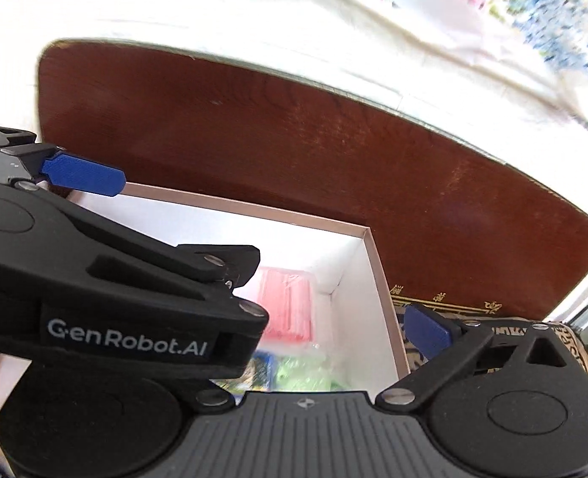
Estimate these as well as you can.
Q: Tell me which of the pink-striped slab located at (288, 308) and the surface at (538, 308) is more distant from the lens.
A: the surface at (538, 308)
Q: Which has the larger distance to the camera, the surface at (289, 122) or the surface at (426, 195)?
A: the surface at (426, 195)
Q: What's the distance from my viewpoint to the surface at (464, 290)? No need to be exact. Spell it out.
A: forty-four centimetres
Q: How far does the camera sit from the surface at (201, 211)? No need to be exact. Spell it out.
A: thirty centimetres
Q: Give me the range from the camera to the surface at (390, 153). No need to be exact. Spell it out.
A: thirty centimetres
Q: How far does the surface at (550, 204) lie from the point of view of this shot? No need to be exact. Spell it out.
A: thirty-three centimetres
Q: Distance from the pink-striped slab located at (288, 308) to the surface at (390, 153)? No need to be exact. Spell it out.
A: nineteen centimetres
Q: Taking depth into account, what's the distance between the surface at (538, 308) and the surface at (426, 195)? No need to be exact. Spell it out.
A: forty-three centimetres
